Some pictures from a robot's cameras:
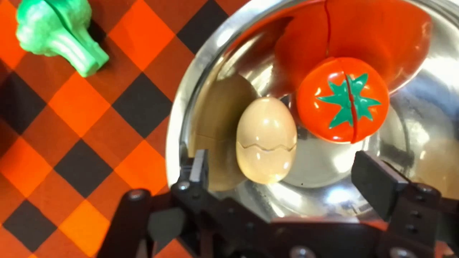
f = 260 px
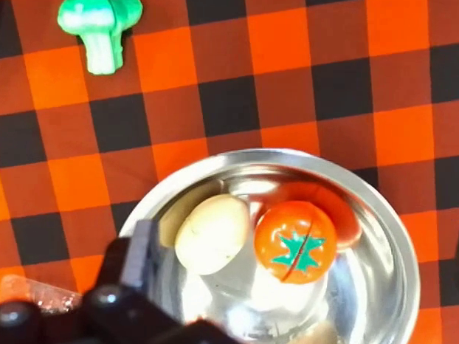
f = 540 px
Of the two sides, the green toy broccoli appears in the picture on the left.
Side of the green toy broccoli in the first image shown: left.
